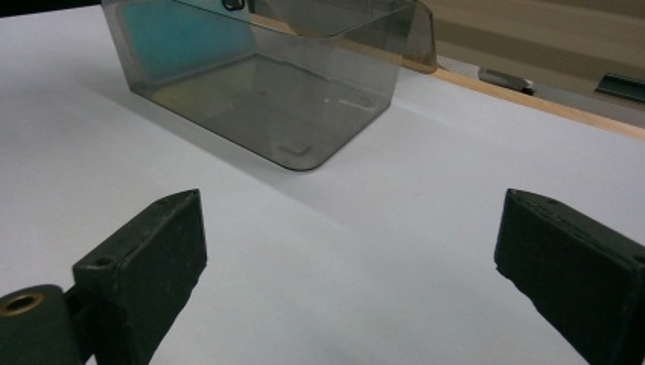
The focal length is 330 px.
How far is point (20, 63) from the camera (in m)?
0.352
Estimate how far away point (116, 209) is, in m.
0.208
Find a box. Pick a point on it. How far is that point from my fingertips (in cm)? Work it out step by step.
Where the fingertips would meet: at (348, 201), depth ≈ 11.2 cm
Box: at (259, 84), depth ≈ 21.7 cm
Ahead = object depth - fingertip depth = 21.7 - 11.2 = 10.5 cm
Right of the fingertips ≈ -5.0 cm
Down from the fingertips ≈ -7.1 cm
Straight-line distance = √(ahead² + right² + down²) = √(10.5² + (-5.0)² + (-7.1)²) = 13.6 cm
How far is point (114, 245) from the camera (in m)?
0.065
